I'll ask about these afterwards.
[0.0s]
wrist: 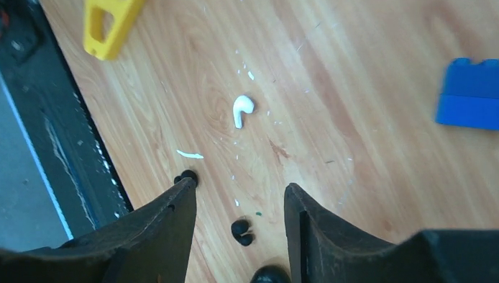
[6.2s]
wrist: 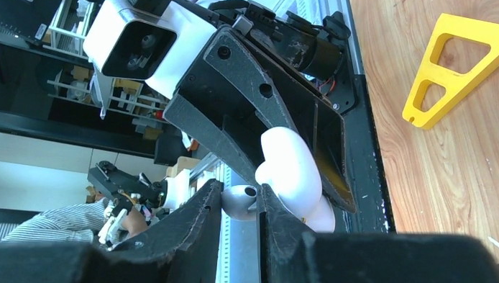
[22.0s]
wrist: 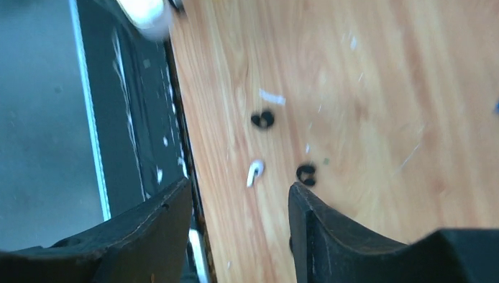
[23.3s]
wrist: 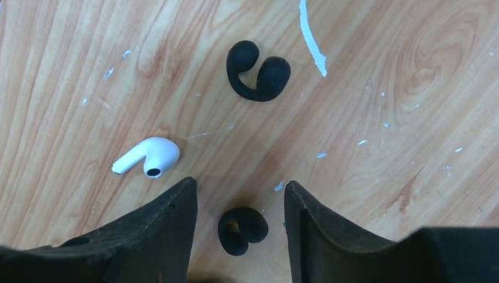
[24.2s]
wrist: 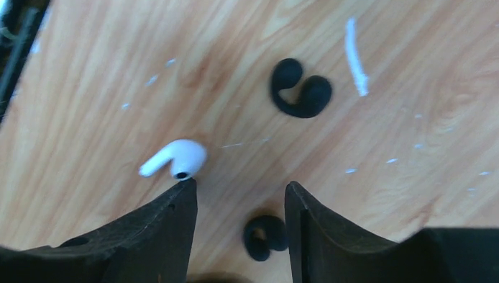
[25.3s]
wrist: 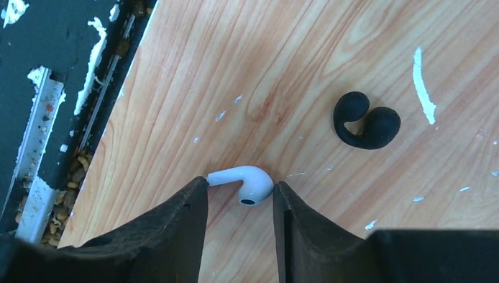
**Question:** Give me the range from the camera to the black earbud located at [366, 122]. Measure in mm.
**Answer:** 128 millimetres, roughly.

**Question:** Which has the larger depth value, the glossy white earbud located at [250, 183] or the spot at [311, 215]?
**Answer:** Farther: the glossy white earbud located at [250, 183]

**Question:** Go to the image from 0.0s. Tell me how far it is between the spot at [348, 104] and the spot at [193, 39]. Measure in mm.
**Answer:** Best guess: 163 millimetres.

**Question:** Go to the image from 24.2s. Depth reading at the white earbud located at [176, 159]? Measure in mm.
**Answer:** 143 millimetres, roughly.

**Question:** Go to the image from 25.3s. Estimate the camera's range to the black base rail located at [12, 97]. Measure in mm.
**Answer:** It's about 141 millimetres away.

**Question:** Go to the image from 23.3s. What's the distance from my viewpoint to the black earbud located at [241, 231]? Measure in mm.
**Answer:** Looks like 154 millimetres.

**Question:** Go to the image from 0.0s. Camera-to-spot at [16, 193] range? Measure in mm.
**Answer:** 472 millimetres or so.

